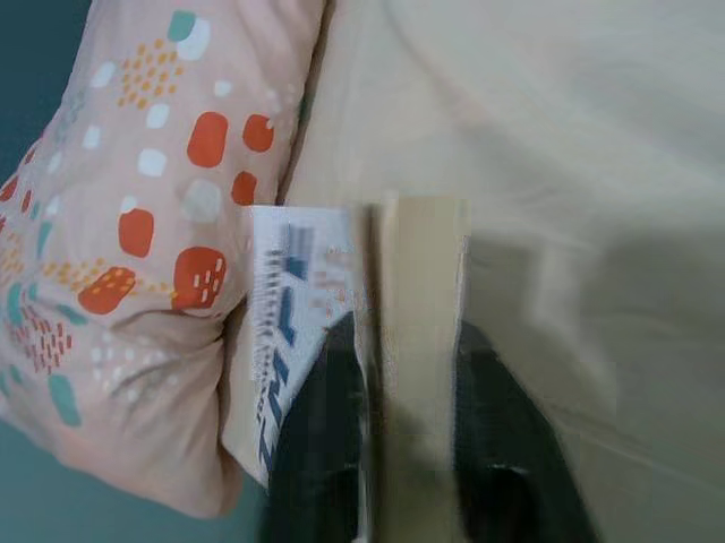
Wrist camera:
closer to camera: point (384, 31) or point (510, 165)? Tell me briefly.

Point (510, 165) sits closer.

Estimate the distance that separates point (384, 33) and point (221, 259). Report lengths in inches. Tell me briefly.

Roughly 6.9 inches in a straight line.

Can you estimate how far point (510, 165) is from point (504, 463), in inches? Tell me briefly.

It comes to 4.7 inches.

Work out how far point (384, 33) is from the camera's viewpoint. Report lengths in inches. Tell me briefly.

Around 9.5 inches.

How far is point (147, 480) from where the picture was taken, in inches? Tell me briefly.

It's about 11.8 inches away.

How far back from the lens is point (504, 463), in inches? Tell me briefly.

Looks like 2.7 inches.

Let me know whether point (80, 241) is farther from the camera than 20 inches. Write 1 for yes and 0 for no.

0

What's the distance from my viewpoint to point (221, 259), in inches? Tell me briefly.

Maybe 12.5 inches.

